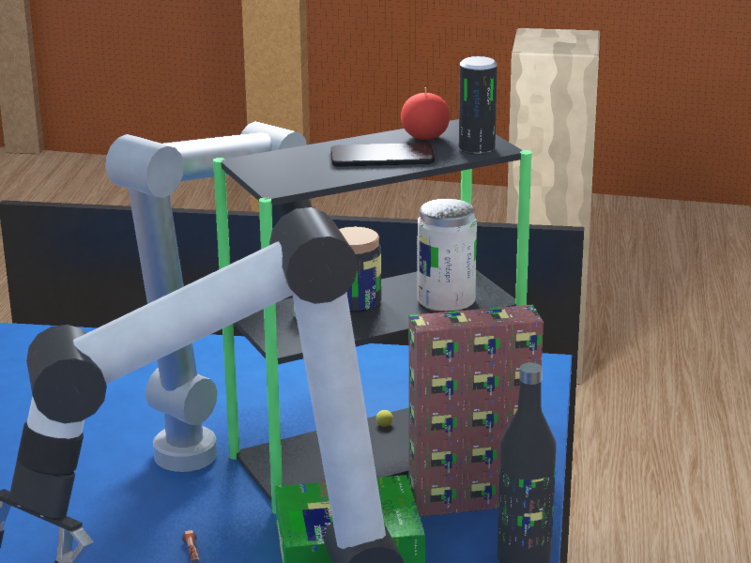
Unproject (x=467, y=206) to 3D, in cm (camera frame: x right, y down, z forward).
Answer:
(13.6, -11.1, 233.1)

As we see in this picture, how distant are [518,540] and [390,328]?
0.366 meters

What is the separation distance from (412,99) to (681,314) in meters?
2.229

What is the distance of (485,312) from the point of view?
7.338 feet

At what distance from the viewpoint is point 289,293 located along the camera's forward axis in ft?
6.061

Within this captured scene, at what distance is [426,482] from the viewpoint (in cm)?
228.8

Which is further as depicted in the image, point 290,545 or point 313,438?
point 313,438

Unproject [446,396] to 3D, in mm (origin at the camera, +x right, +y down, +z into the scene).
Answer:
(101, 164, 2234)

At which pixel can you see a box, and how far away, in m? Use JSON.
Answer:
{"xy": [465, 402], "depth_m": 2.243}

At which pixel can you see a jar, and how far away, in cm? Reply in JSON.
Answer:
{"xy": [447, 255], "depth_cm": 231.0}

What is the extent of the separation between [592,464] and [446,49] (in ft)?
6.254

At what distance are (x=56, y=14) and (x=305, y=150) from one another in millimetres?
3337

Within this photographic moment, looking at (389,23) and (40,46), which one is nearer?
(389,23)

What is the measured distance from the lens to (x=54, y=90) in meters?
5.521

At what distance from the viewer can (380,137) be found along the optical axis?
2.346m

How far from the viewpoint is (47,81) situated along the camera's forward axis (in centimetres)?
551.2

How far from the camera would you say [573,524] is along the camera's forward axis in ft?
11.220

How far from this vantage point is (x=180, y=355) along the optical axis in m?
2.358

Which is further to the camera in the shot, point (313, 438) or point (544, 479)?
point (313, 438)
